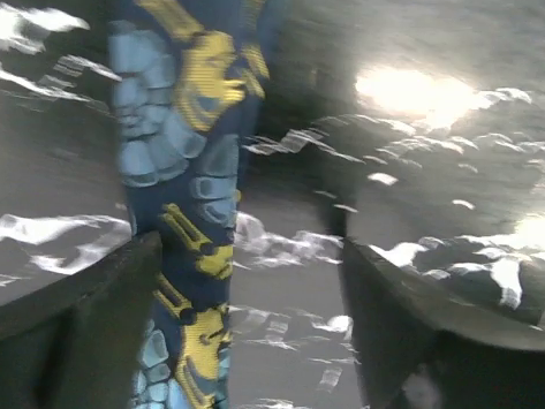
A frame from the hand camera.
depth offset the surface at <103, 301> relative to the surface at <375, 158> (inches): -1.8
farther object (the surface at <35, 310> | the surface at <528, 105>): surface at <528, 105>
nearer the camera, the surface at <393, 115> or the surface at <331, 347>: surface at <393, 115>
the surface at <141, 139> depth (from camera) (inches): 5.0
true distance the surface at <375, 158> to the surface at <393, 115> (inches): 0.6
